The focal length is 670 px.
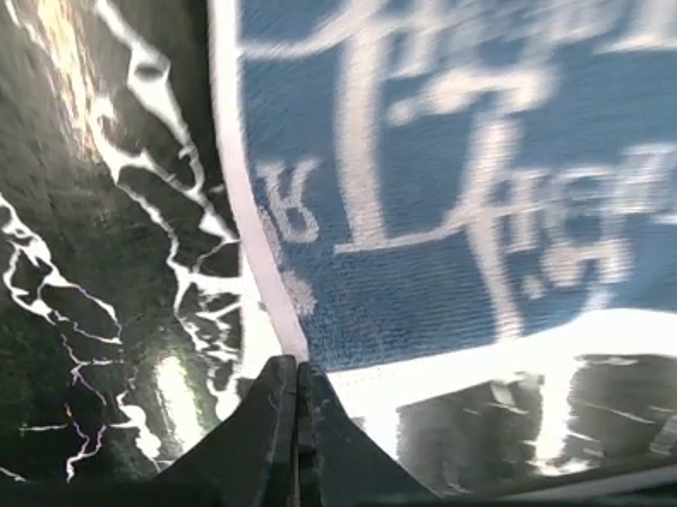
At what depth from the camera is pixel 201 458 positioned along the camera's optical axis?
8.5 centimetres

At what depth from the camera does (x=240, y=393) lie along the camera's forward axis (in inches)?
9.29

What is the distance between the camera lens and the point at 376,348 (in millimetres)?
220

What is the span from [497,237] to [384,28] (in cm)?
7.3

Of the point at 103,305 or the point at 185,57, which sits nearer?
the point at 185,57

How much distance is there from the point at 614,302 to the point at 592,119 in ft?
0.210

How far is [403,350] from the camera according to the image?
0.222m

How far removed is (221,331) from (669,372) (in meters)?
0.179

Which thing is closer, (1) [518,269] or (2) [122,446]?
(1) [518,269]

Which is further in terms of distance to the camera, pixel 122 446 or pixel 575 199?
pixel 122 446

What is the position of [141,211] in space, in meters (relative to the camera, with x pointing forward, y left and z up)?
(0.191, 0.057, 0.012)

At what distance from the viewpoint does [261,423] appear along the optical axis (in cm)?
9.9

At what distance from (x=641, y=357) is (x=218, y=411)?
0.163 metres

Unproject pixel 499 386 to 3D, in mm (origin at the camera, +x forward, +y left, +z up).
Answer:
(257, -62, -51)

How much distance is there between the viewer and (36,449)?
234 millimetres

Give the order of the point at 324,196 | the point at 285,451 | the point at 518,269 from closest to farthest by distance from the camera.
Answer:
the point at 285,451 < the point at 324,196 < the point at 518,269

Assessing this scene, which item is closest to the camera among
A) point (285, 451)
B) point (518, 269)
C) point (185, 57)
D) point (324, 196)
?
point (285, 451)

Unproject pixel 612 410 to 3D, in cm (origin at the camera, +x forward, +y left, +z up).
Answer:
(27.7, -11.3, -6.5)

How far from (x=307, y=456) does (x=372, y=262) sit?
12.1 centimetres

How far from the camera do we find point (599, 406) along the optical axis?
0.274 meters

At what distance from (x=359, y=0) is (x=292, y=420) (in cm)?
11.2

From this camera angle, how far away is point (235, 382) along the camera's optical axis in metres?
0.233

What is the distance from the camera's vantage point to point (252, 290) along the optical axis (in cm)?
21.3
